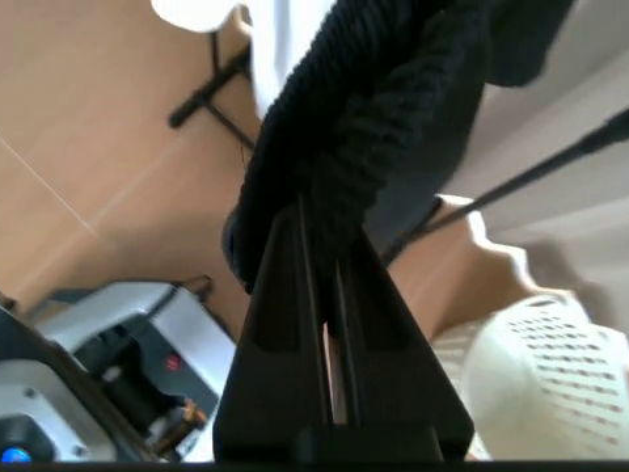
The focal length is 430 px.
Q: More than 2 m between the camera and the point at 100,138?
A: nope
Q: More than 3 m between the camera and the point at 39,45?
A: nope
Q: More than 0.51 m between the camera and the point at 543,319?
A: yep
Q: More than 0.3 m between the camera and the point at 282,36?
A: yep
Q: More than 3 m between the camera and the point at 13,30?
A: nope
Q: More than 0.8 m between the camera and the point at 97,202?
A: yep
